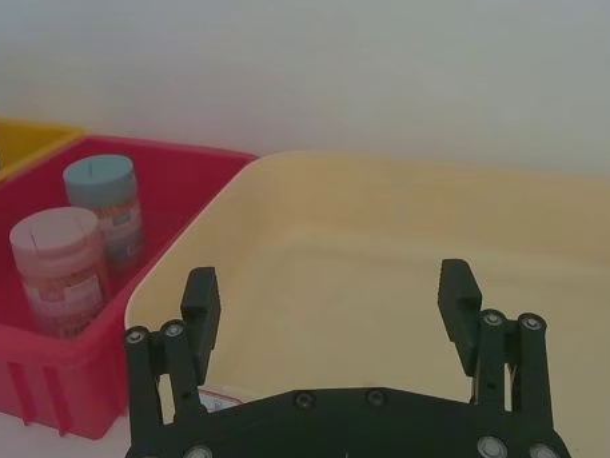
How far would I have to move to get from the blue-grey lid @ (102, 180) to the pink-lidded jar @ (58, 242) in a straight line? Give it in centimetres. Digits only.
7.9
Not the length, the width: how wide is the blue-grey lid @ (102, 180)? Give it in centimetres. Digits only.
4.7
Seen from the camera, which is farther off, the pink-lidded jar @ (58, 242) or the blue-grey lid @ (102, 180)?
blue-grey lid
